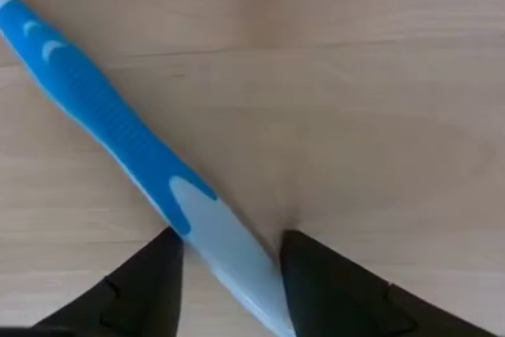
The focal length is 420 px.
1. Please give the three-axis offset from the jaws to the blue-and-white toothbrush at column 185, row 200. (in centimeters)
Left 1.2cm, up 1.9cm, back 1.5cm
